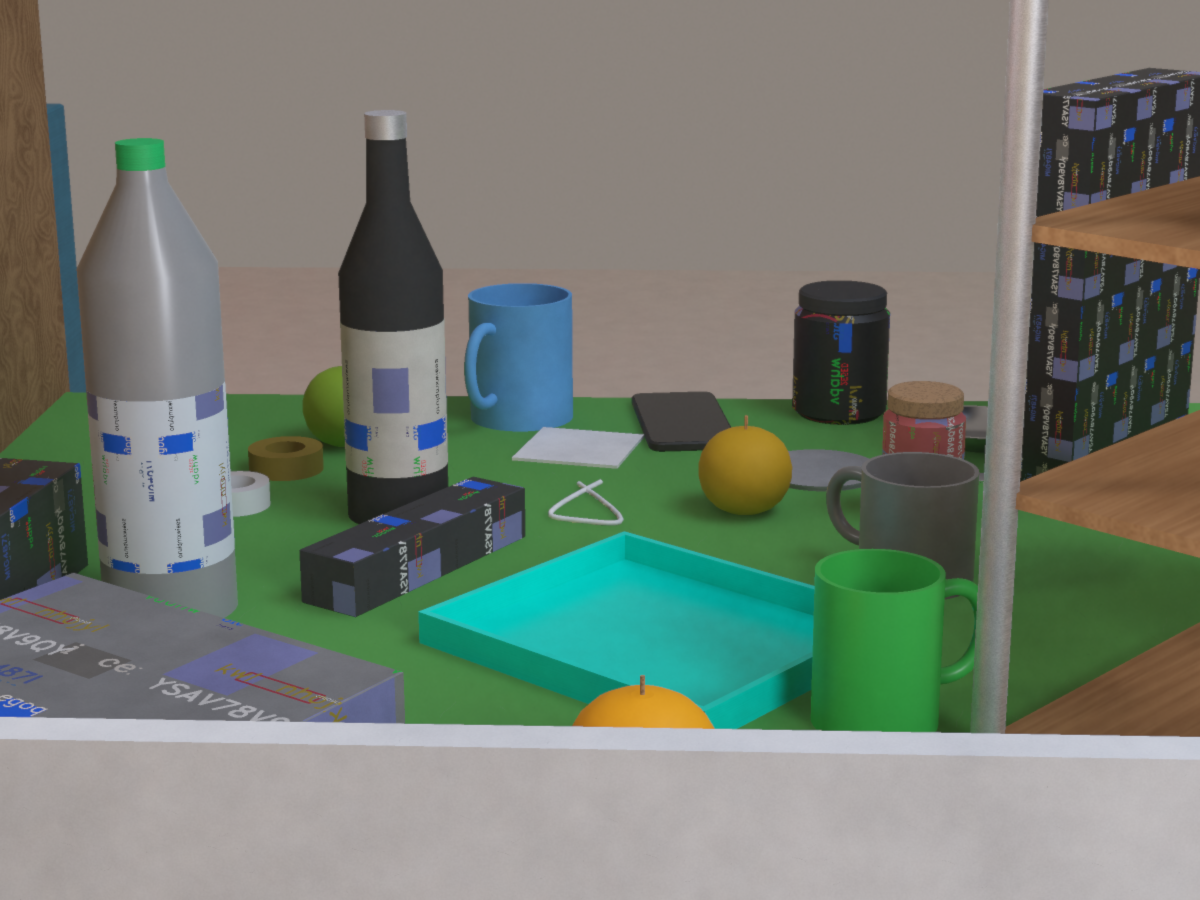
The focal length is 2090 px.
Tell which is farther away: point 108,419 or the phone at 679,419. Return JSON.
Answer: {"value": "phone at 679,419"}
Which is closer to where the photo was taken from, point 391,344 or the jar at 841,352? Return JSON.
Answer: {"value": "point 391,344"}
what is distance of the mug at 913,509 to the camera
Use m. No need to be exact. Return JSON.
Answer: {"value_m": 1.4}
